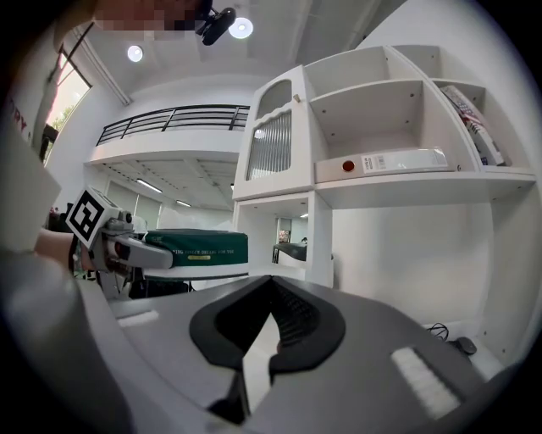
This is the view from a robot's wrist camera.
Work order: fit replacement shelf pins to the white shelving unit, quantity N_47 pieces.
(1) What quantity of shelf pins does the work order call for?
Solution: N_47 pieces
(2) depth of the spot at pixel <350, 137>
No need to be exact.
Solution: around 452 mm
(3) Which is further off, the spot at pixel <299, 198> or the pack at <199, 245>?
Solution: the spot at pixel <299, 198>
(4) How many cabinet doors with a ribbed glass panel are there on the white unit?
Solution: There is one door with a ribbed glass panel.
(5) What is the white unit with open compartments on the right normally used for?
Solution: Storing and displaying things
(6) Where along the depth axis is the spot at pixel <306, 186>, counting from the camera? No need to be exact.
Solution: around 292 mm
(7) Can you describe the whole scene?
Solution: A wide-angle view shows a bright, white-walled room with a high ceiling and an upper level with a dark railing. A white shelving unit stands on the right with a few items on it, and a dark green package is on the left near a gripper with a black-and-white square marker. Part of a grey and black gripper fills the bottom of the view.
